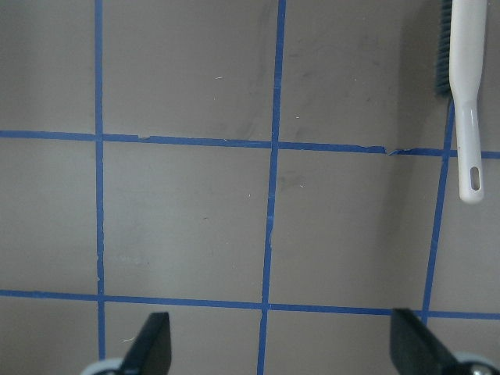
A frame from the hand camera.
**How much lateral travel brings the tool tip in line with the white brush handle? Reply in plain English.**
The left-right offset of the white brush handle with respect to the end effector is 23.7 centimeters to the right.

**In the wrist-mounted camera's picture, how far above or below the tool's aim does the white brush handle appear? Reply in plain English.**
For the arm to point straight at the white brush handle, its up/down shift in the gripper's own frame is 23.5 centimeters up.

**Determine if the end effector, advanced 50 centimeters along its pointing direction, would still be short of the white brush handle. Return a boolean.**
false

